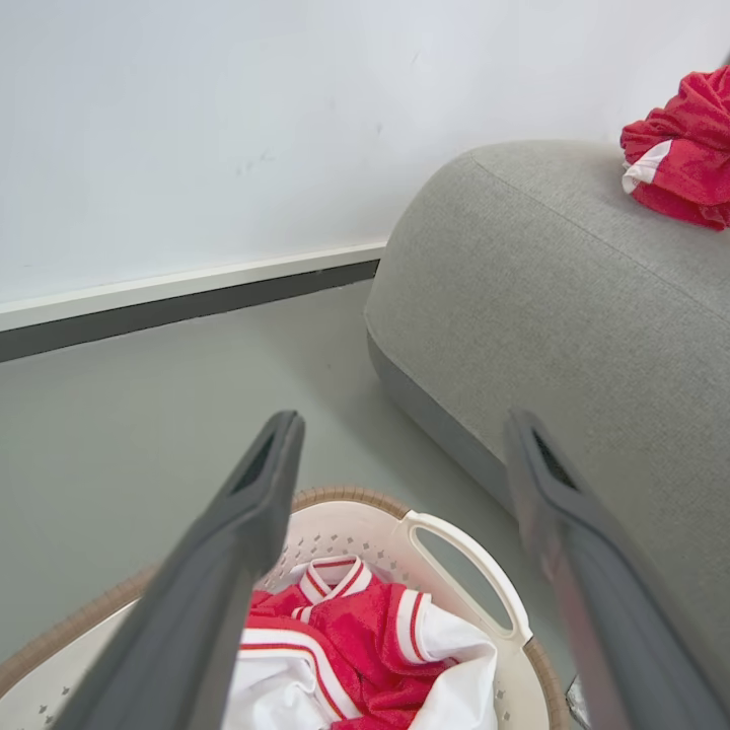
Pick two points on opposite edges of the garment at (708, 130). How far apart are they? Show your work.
True span: about 12.5 cm
Edge pixels: (697, 73), (728, 227)
Span in pixels = sqrt((728 - 697)^2 + (227 - 73)^2) = 157 px
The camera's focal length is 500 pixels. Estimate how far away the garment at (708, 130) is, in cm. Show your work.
Distance = focal length * true span / span in pixels = 500 * 12.5 / 157 = 39.8 cm
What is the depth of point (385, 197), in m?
0.78
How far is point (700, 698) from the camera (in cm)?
5.4
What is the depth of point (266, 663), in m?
0.30
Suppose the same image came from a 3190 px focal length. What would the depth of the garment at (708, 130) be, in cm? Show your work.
Distance = focal length * true span / span in pixels = 3190 * 12.5 / 157 = 254.0 cm
